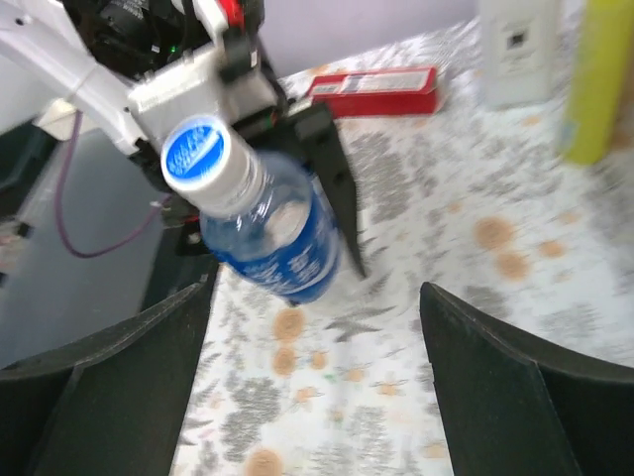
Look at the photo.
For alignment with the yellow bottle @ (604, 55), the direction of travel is right.
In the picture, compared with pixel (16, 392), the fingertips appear higher.
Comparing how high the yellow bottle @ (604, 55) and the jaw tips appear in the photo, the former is higher.
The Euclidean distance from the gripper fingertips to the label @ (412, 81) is 439 millimeters.
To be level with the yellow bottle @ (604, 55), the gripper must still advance 223 millimeters.
